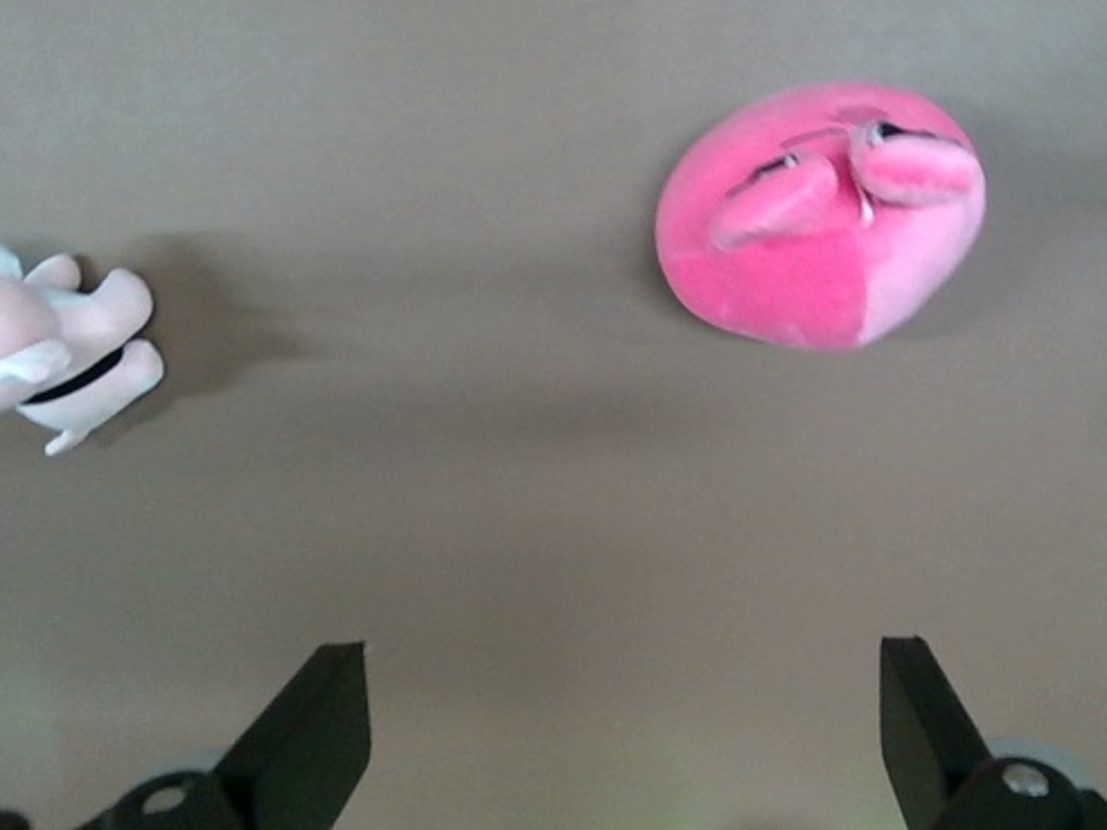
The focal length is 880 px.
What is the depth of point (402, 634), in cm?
68.1
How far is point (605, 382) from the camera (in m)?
0.619
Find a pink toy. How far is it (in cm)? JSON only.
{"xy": [758, 260], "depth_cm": 45.5}
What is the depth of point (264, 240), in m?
0.620
